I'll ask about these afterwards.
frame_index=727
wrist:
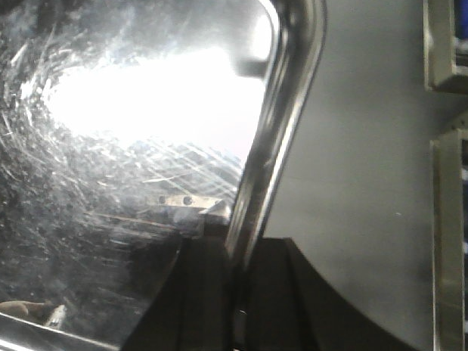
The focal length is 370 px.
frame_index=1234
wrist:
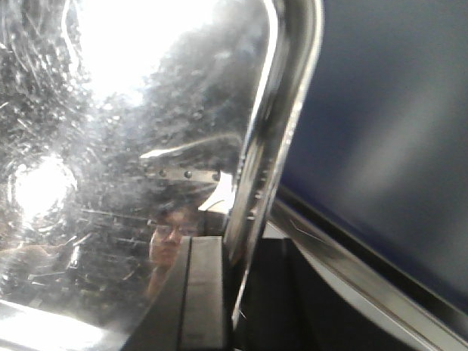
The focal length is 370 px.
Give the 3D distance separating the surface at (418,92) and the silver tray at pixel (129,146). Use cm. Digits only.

22.3

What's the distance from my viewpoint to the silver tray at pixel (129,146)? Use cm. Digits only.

13.6

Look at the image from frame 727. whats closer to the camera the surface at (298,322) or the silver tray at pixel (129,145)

surface at (298,322)

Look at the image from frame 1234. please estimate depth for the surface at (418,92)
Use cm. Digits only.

27.0

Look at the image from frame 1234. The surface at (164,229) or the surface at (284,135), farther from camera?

surface at (164,229)

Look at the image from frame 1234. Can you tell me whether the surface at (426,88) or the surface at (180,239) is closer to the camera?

surface at (180,239)

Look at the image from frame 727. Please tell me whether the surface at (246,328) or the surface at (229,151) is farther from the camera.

surface at (229,151)

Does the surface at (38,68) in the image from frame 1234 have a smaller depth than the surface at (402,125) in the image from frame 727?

Yes

